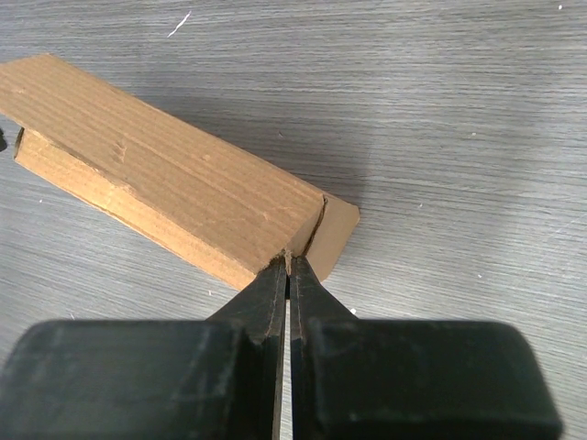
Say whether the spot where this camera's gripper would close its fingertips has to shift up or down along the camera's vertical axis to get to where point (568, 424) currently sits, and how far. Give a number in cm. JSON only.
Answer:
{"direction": "down", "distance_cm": 9.9}

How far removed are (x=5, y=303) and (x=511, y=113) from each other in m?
0.499

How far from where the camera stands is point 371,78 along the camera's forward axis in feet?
0.711

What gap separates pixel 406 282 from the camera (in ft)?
0.741

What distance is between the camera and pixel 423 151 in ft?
0.694

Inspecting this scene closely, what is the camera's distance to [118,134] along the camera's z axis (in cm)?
15.5

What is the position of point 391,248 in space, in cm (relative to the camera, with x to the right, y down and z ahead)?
(6.1, 1.8, 22.7)

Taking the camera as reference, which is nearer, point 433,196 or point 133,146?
point 133,146

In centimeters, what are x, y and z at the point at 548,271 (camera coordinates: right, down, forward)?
(14.0, 2.9, 19.6)

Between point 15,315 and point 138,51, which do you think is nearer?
point 138,51

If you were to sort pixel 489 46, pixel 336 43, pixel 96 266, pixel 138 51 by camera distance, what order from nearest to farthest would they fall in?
pixel 489 46 < pixel 336 43 < pixel 138 51 < pixel 96 266

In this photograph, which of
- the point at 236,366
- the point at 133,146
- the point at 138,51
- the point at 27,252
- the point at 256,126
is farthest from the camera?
the point at 27,252

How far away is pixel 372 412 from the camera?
3.0 cm

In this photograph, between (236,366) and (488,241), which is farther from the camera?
(488,241)

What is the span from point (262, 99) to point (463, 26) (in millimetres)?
127

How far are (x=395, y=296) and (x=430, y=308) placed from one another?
2.2 centimetres

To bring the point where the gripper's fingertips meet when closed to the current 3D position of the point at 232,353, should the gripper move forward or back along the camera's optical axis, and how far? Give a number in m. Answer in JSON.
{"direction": "back", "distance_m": 0.111}

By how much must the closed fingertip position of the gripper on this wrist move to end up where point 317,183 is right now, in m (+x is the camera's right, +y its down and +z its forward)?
(0.018, -0.042, 0.089)

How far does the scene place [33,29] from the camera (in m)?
0.316

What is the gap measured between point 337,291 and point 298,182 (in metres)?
0.117

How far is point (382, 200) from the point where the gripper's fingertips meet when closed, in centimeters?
9.9

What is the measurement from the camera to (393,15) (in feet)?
0.679

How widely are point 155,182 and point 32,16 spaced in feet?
0.976

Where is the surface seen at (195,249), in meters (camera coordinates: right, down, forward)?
(-0.045, 0.014, 0.163)

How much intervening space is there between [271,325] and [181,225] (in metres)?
0.067

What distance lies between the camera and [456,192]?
20.8cm

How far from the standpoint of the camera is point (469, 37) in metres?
0.195
